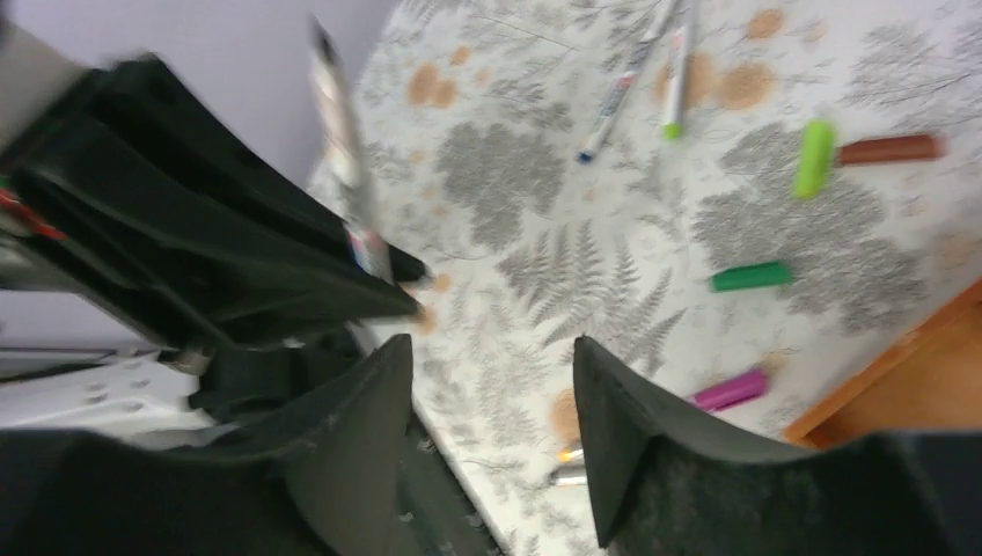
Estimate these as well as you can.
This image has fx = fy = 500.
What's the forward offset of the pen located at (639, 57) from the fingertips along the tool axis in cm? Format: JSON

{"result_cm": 26.8}

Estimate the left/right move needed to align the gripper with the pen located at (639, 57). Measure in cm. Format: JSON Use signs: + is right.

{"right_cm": 10.2}

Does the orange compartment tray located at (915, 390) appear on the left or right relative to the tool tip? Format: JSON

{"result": "right"}

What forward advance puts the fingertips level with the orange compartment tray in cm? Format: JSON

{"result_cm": 2.9}

